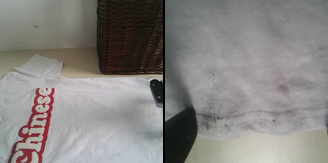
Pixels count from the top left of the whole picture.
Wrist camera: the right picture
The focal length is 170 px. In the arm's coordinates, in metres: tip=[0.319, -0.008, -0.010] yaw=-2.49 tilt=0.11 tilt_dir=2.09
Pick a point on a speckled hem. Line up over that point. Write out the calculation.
Speckled hem: pixel (262, 115)
Going straight down, the gripper lands at: (264, 118)
Gap right in the picture ~ -0.001 m
Gap up in the picture ~ 0.002 m
Picture right, in the arm's axes = (cos(yaw), sin(yaw)) = (cos(-2.49), sin(-2.49)) = (-0.795, -0.606)
Picture up, in the arm's axes = (-sin(yaw), cos(yaw)) = (0.606, -0.795)
Move = gap right * picture right + gap up * picture up = -0.001 * (-0.795, -0.606) + 0.002 * (0.606, -0.795) = (0.002, -0.001) m
Goal = tip + move = (0.319, -0.008) + (0.002, -0.001) = (0.321, -0.009) m
Distance to move = sqrt(0.002**2 + (-0.001)**2) = 0.002 m
Lined up before moving (within 0.02 m)? 0.002 < 0.02, so yes
